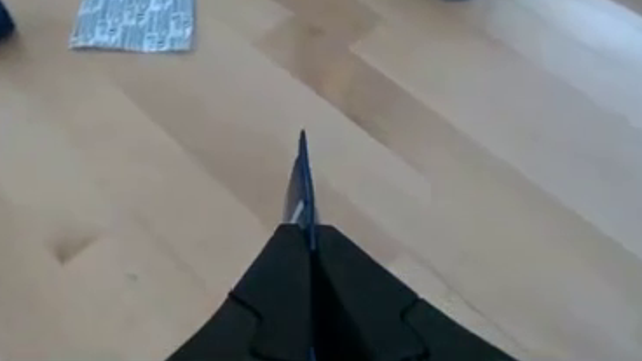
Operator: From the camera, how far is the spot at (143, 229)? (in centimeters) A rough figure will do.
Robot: about 30 centimeters
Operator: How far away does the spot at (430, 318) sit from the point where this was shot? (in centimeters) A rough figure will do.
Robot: about 7 centimeters
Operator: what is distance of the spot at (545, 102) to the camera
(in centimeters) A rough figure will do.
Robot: about 40 centimeters
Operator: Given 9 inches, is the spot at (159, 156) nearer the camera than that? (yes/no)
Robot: no
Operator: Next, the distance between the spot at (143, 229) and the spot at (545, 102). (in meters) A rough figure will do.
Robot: about 0.28 meters
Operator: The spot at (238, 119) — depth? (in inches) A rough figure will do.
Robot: about 14 inches
